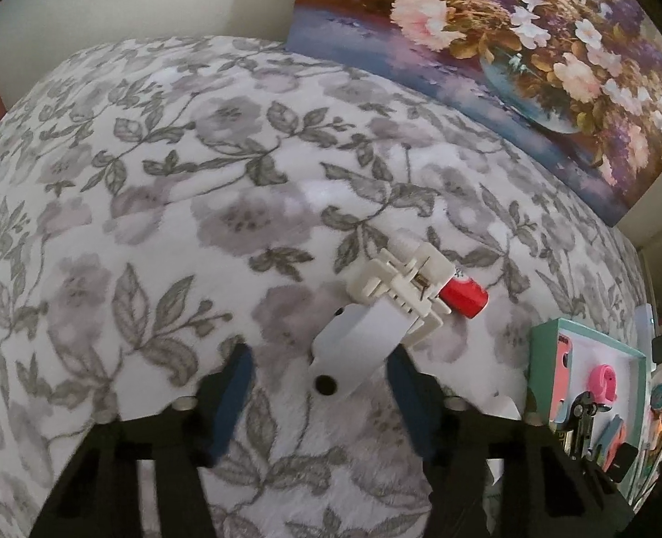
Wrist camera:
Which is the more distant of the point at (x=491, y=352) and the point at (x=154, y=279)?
The point at (x=491, y=352), by depth.

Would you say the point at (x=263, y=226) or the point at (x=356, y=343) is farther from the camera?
The point at (x=263, y=226) sits farther back.

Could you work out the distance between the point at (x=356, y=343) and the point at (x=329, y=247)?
It comes to 8.0 cm.

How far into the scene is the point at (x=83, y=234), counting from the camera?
14.3 cm from the camera.

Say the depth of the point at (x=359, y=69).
It's about 28.6 cm away.

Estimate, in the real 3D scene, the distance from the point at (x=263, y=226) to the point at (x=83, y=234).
About 13.7 cm.

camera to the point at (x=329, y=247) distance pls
17.7 cm.

